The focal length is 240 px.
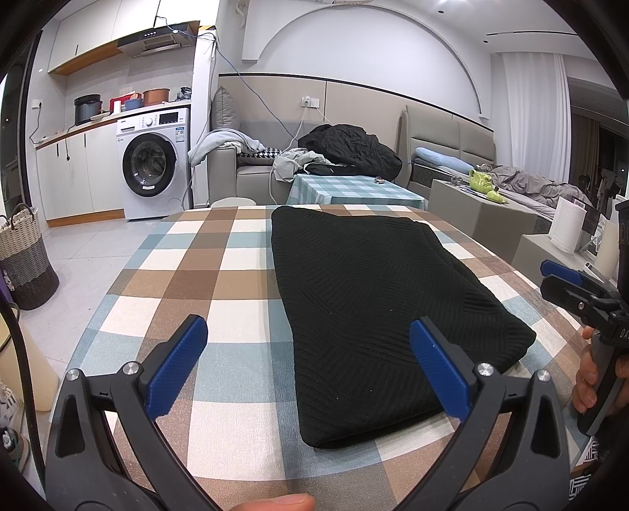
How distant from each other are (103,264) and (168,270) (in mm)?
1401

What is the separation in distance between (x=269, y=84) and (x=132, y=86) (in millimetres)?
1619

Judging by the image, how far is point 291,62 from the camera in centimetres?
208.9

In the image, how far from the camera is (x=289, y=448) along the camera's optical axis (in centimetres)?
12.4

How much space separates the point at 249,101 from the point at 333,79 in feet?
3.22

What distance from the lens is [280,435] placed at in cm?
13.3

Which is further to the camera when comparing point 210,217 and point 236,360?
point 210,217

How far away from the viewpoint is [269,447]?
123 mm

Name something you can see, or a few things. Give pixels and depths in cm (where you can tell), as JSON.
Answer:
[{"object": "washing machine", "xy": [153, 169], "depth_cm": 165.5}, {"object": "black coat", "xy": [350, 149], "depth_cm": 180.6}, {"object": "checked tablecloth", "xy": [204, 282], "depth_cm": 28.8}, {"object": "black knit garment", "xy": [369, 295], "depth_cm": 27.7}, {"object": "small checked table", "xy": [354, 190], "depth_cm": 124.9}, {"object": "woven basket", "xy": [24, 255]}]

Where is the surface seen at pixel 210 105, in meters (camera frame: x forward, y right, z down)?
(1.624, -0.803, -1.178)

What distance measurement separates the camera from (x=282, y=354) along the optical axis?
205 mm

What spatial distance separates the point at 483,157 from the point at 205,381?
4.65 meters

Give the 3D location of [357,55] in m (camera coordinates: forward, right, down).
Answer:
(2.178, 0.600, -2.319)

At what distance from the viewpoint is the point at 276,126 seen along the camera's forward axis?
228.2cm

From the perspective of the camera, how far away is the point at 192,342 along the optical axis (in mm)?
93

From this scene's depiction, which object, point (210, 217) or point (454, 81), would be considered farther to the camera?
point (454, 81)

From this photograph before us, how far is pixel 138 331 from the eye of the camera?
7.77 inches
